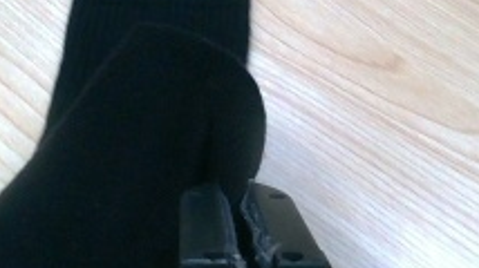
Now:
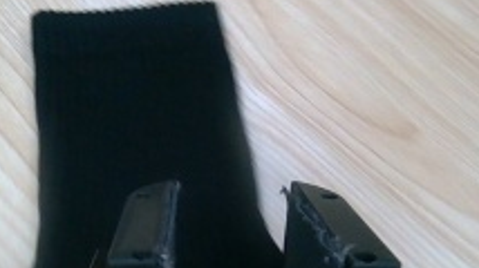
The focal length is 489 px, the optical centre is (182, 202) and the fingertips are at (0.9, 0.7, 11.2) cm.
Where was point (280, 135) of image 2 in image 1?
[274, 86]
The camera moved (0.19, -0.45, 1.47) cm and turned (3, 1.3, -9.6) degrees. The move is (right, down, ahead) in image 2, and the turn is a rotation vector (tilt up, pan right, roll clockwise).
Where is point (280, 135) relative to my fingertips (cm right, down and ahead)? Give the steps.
In image 1: (274, 86)
Lens distortion: small
Corrected for the turn = (274, 86) rotated by (-3, -1.3, 9.6) degrees = (277, 129)
Disparity in y = 129 - 135 = -6 px, too small to triangulate
Depth by eye ~ 18.0 cm
Right of the camera = (x - centre x) * depth / focal length = (280 - 182) * 18.0 / 489 = 3.6 cm
Down from the camera = (y - centre y) * depth / focal length = (135 - 202) * 18.0 / 489 = -2.5 cm
From the fingertips = (right, down, depth) - fingertips = (3.6, -2.5, 18.0) - (0.9, 0.7, 11.2) = (2.7, -3.2, 6.8) cm
Is that point where the fingertips would close? no
